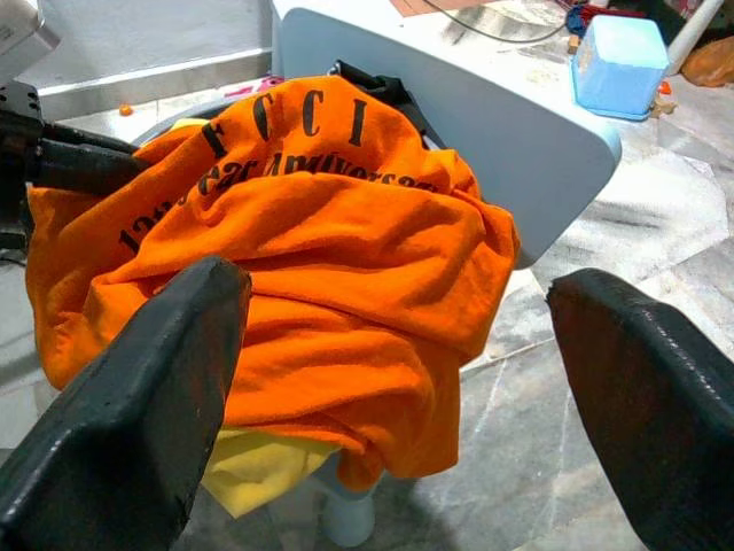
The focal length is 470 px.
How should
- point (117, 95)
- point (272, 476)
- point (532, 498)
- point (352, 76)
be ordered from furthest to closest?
1. point (117, 95)
2. point (532, 498)
3. point (352, 76)
4. point (272, 476)

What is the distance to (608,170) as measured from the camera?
40.7 centimetres

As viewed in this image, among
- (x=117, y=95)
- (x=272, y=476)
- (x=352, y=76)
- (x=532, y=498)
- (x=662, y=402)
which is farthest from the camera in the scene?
(x=117, y=95)

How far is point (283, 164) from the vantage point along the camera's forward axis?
0.260 metres

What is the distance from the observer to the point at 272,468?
0.837ft

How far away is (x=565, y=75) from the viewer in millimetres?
1613

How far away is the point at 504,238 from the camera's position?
320 millimetres

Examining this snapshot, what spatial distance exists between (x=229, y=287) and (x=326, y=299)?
0.550 ft

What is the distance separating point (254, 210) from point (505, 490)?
31.06 inches

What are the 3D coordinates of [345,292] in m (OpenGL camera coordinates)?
(-0.011, -0.012, -0.261)

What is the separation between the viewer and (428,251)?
0.924ft

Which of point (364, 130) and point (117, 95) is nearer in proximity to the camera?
point (364, 130)

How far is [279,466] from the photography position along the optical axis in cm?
25.5

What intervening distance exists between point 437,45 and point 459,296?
27.5cm

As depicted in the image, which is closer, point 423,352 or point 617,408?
point 617,408

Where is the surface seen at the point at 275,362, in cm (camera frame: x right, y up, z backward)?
(-4.7, -4.8, -24.5)

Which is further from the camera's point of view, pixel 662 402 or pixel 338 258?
pixel 338 258

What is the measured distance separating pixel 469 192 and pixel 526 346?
0.752m

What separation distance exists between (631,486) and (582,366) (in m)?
0.022

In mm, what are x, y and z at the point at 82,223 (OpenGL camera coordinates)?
(-159, 27, -263)

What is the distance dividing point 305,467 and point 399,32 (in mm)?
397

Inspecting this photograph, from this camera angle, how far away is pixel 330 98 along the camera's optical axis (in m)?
0.266

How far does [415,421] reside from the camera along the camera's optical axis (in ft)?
0.993
